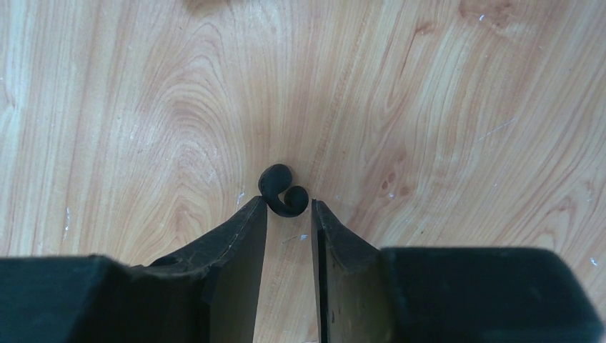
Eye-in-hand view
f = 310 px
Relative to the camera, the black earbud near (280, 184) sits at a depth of 15 cm.
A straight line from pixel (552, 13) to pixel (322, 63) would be 11 cm long.
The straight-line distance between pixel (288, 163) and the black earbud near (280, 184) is 1 cm.
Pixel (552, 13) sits 14 cm from the camera.
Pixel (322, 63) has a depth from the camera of 14 cm.
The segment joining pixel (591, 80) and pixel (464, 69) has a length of 7 cm.
